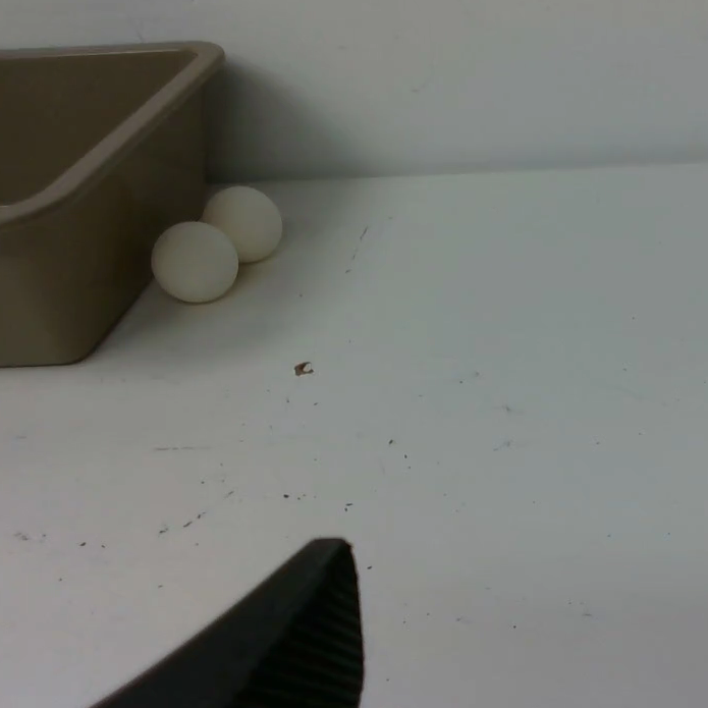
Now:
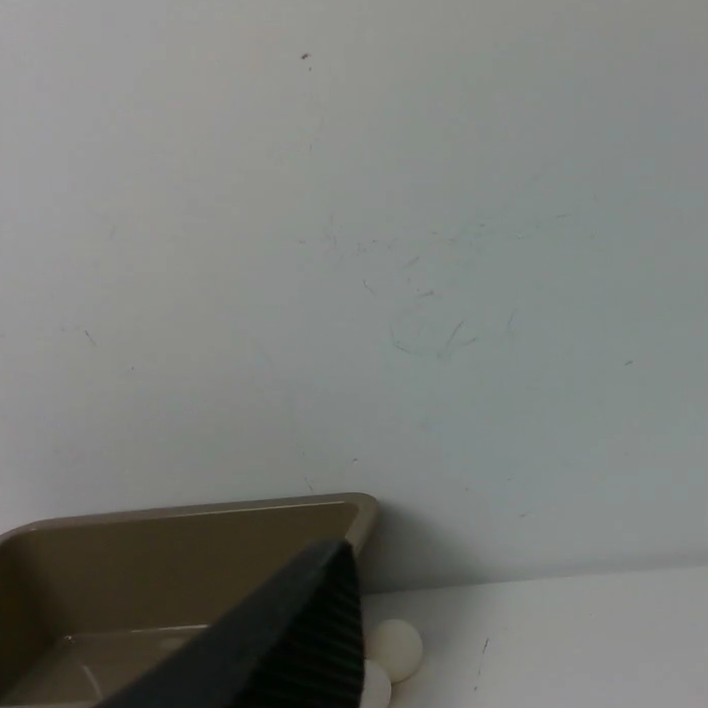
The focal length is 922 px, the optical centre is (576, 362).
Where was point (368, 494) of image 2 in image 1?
[214, 44]
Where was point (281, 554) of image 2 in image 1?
[100, 114]
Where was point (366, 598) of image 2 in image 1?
[219, 188]
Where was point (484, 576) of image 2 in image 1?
[363, 166]
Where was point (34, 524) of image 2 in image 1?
out of view
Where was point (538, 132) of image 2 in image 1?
out of view
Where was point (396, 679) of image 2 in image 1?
[247, 259]
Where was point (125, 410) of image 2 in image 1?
out of view
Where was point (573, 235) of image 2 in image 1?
out of view
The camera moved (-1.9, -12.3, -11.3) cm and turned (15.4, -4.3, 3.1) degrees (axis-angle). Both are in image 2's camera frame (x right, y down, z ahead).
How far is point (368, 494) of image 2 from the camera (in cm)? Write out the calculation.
Match in image 1: (214, 44)
Lens distortion: small
Corrected for the turn = (214, 44) rotated by (-15.4, 4.3, -3.1) degrees = (299, 324)
Disparity in y = 324 − 494 = -170 px
Pixels from centre = 324 − 362 = -38 px
Depth = (focal length × move down − pixels from centre × move ahead) / disparity = (922 × (-12.3) − (-38) × (-11.3)) / (-170) = (-11340.6 − 429.4) / (-170) = -11770 / (-170) = 69.2 cm
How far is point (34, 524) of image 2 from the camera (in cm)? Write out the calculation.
Match in image 1: out of view, so can't triangulate
Depth by eye ≈ 71.3 cm
